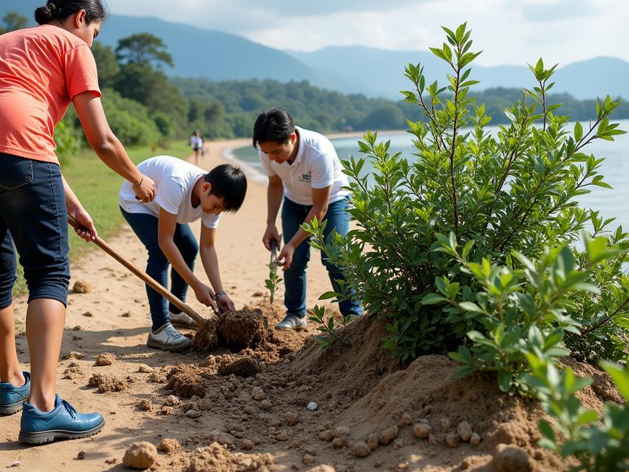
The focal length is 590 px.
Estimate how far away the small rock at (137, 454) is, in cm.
238.9
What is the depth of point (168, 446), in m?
2.561
